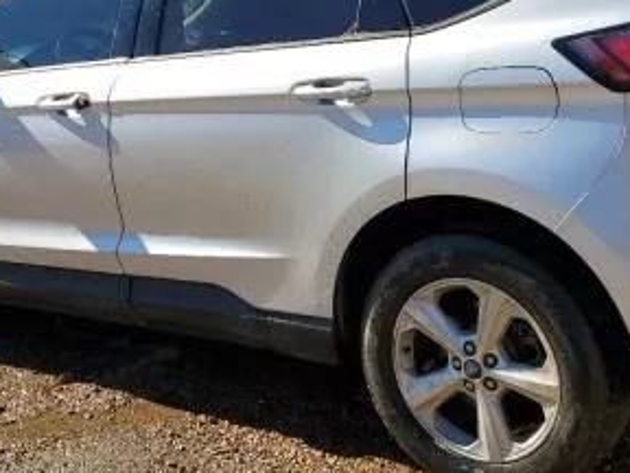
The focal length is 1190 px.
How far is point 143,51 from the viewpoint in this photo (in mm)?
3999

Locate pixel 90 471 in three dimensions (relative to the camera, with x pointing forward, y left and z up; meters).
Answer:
(3.90, 0.72, -0.76)

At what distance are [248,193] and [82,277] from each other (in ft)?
3.00

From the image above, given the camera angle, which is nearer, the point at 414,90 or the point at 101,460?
the point at 414,90

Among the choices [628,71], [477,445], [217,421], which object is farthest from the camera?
[217,421]

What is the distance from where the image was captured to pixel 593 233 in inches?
118

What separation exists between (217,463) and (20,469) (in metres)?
0.65

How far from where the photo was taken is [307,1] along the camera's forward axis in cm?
362

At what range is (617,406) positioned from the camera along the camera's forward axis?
125 inches

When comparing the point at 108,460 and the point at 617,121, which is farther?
the point at 108,460

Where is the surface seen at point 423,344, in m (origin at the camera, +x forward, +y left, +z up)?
(3.52, -0.32, -0.32)

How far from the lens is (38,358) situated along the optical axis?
16.4ft

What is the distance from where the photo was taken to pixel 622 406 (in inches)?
125

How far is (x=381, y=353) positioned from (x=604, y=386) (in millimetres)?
687

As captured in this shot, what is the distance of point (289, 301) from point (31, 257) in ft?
3.96

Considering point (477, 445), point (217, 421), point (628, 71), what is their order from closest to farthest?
point (628, 71), point (477, 445), point (217, 421)

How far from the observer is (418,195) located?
3.27 m

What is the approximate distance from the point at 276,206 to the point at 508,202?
81 centimetres

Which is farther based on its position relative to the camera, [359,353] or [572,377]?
[359,353]

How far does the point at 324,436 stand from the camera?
13.2 ft

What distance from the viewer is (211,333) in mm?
3968

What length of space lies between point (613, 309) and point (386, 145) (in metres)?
0.76

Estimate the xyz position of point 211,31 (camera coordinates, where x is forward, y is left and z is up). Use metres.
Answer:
(3.86, 0.34, 0.66)
